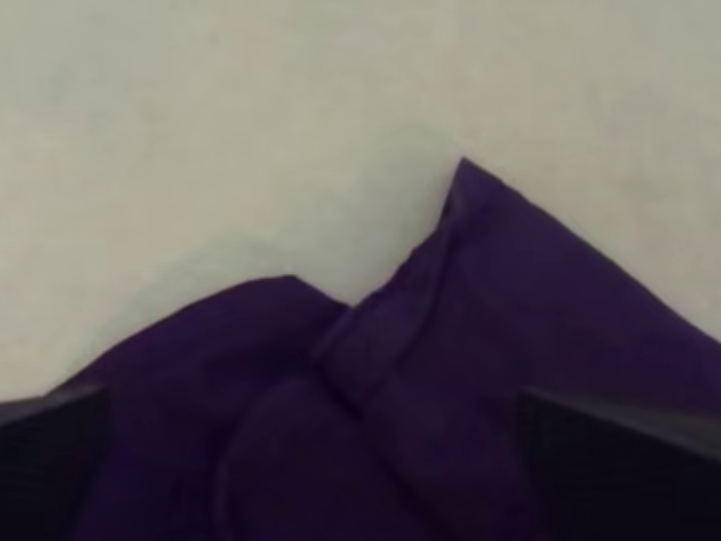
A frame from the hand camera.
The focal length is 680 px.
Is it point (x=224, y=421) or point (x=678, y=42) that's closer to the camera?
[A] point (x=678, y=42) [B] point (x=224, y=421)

[B] point (x=224, y=421)

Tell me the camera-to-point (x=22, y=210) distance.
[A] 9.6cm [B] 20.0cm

[B] 20.0cm

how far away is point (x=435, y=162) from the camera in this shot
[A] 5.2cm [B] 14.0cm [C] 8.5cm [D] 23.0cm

[D] 23.0cm

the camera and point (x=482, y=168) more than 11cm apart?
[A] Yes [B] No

[A] Yes

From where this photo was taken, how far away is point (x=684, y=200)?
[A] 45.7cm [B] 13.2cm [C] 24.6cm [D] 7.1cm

[C] 24.6cm

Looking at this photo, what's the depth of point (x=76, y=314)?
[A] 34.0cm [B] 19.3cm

[B] 19.3cm

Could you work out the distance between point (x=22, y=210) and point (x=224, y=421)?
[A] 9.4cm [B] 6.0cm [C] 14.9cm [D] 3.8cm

[A] 9.4cm

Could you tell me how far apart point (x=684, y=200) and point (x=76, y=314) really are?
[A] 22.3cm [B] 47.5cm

[A] 22.3cm

